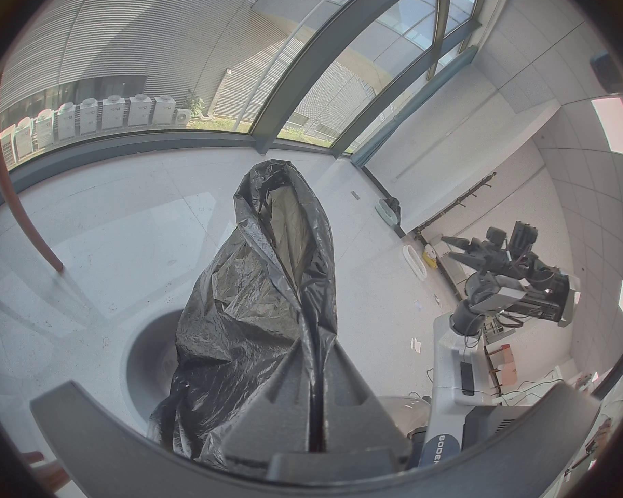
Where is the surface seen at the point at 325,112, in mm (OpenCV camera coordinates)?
(134, -1259, 1388)

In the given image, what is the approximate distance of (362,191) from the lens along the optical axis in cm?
205.7

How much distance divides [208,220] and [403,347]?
1.265m

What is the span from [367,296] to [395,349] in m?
0.358

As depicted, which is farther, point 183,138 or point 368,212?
point 368,212

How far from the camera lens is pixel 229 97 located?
686mm

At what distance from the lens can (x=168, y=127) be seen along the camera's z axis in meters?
0.577

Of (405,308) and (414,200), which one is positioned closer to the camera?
(405,308)

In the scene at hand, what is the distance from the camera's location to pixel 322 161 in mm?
1751

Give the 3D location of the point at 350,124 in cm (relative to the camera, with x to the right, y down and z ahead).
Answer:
(48.1, -152.2, 186.0)

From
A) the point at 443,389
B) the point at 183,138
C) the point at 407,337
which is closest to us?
the point at 443,389

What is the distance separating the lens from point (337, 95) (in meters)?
1.246

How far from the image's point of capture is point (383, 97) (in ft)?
5.165

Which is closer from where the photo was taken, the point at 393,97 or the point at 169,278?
the point at 169,278

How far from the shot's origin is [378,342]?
0.833 metres

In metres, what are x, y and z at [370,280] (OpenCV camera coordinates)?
(0.378, 0.202, 1.104)

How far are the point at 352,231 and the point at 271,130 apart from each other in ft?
2.906

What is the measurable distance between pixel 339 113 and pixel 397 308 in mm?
1883

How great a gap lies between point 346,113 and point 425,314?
2.206 m

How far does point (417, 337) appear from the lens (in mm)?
1135

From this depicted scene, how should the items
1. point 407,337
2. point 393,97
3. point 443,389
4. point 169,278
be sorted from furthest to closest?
point 393,97 → point 407,337 → point 169,278 → point 443,389

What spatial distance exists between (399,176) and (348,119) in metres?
1.207

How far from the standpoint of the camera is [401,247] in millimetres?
1961
